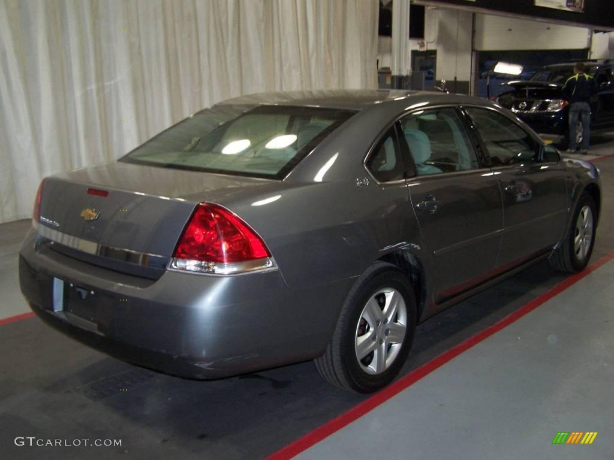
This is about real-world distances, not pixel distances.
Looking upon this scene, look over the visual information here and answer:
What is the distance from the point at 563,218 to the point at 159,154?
2990 mm

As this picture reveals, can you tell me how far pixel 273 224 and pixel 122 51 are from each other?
5.58m

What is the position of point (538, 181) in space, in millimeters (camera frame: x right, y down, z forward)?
(1597, -333, 4359)

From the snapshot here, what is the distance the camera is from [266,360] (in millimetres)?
2732

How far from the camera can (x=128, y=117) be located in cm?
768

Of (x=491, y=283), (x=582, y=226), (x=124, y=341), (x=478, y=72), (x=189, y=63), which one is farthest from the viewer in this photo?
(x=478, y=72)

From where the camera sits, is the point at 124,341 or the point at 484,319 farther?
the point at 484,319

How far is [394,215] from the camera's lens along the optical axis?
125 inches

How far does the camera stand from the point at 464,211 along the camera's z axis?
144 inches

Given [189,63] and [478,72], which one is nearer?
[189,63]

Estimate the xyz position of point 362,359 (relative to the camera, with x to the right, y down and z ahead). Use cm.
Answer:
(28, 65, 319)

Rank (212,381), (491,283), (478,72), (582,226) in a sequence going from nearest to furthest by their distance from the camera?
(212,381), (491,283), (582,226), (478,72)

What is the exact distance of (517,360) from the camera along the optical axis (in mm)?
3623

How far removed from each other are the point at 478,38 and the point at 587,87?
35.9 ft

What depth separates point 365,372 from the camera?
10.4 feet

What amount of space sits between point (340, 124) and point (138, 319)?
1.42 m

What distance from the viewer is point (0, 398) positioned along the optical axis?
10.6 ft

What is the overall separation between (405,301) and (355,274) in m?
0.50

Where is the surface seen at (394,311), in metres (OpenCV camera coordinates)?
(0.46, 0.42, 3.29)

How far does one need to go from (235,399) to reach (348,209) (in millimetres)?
1145

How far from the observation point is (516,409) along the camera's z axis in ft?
10.2

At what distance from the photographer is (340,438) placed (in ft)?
9.29

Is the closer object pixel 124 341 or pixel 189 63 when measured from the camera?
pixel 124 341
